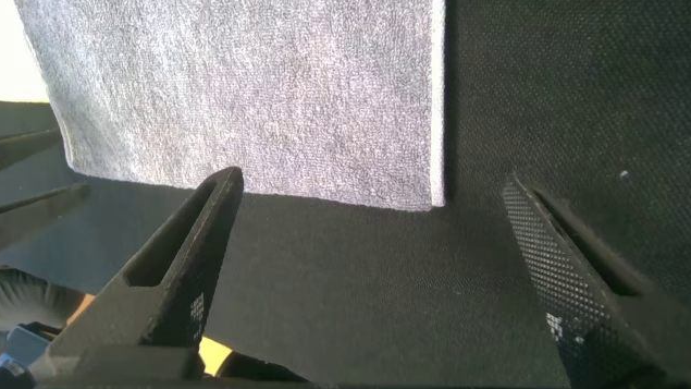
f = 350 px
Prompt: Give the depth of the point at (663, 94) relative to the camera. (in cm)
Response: 14.3 centimeters.

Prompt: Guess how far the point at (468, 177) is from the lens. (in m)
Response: 0.185 meters.

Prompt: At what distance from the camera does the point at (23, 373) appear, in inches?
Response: 18.1 inches.

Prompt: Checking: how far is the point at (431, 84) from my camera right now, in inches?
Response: 6.8 inches.

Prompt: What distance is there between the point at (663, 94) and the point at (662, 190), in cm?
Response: 4.1 centimeters.

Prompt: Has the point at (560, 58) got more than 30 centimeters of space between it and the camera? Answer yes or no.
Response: No.

